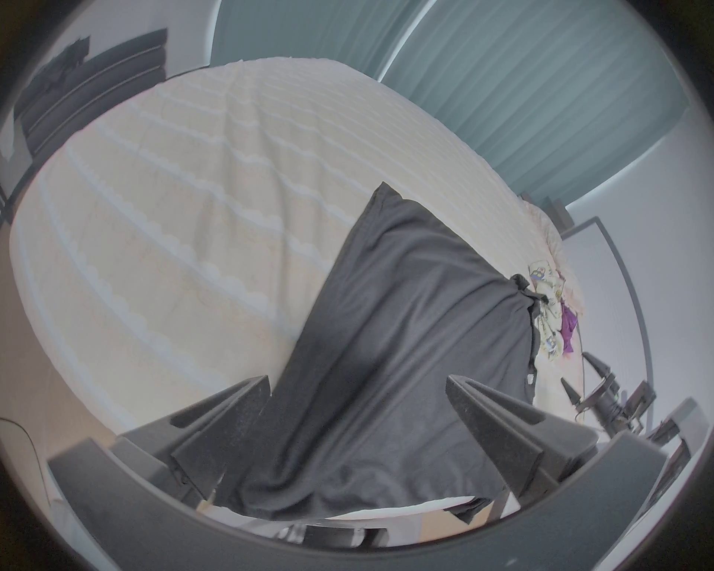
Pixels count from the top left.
Estimate the distance from the camera to the spot at (296,125). Answer: around 10.8 in
Which is farther out, the spot at (413,123) or the spot at (305,391)? Answer: the spot at (413,123)
Tell me if the spot at (270,281) is beyond 3 in from the camera. Answer: yep
I want the depth gap: how far behind the spot at (292,416) is the spot at (435,119)? Answer: around 26.6 in
Checking: how far is the spot at (363,287) from my camera right now? Answer: around 8.0 in
